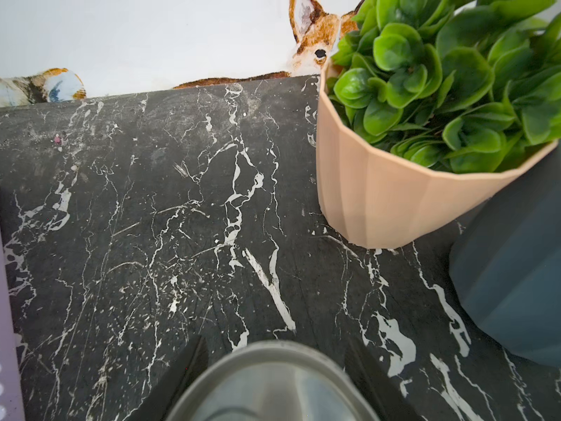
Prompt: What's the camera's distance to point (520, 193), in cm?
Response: 13.9 centimetres from the camera.

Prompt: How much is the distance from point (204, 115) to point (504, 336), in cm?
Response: approx 37.5 centimetres

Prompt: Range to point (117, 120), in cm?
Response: Point (117, 120) sits about 32.9 centimetres away.

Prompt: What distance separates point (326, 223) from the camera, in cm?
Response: I'd estimate 24.4 centimetres.

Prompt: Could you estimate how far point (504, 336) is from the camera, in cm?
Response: Roughly 16.8 centimetres.

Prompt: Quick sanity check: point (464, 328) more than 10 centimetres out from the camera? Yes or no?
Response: yes

